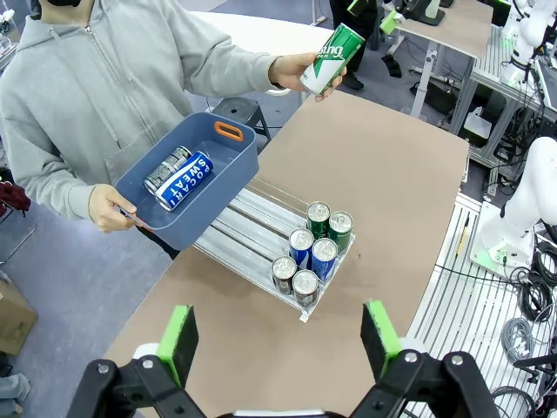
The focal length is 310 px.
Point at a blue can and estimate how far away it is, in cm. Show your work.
Location: (184, 180)
Opposite edges: (161, 204), (207, 157)
Apparent size = √((207 - 161)² + (204 - 157)²) = 66 px
Actual size ≈ 13.8 cm
Distance from the camera = focal length × actual size / apparent size = 310 × 13.8 / 66 = 64.8 cm
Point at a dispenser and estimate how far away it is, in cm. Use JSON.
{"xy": [248, 219], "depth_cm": 83.7}
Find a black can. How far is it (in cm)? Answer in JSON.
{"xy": [167, 168], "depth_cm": 63.8}
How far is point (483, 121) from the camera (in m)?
1.815
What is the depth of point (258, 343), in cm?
66.8
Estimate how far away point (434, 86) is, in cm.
243.7
